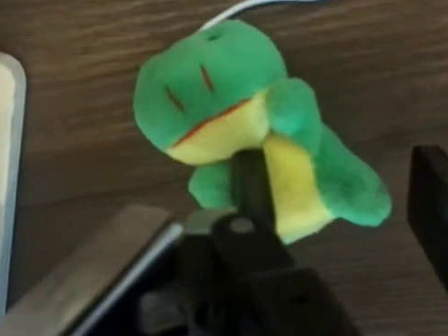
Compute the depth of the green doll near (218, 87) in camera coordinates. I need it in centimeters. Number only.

16.2

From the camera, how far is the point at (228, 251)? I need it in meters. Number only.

0.118

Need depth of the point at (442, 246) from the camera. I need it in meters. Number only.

0.122

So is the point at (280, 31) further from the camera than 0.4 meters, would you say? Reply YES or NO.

NO

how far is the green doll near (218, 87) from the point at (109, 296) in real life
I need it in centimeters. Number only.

7.2

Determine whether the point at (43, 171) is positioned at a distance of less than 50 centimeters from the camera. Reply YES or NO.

YES

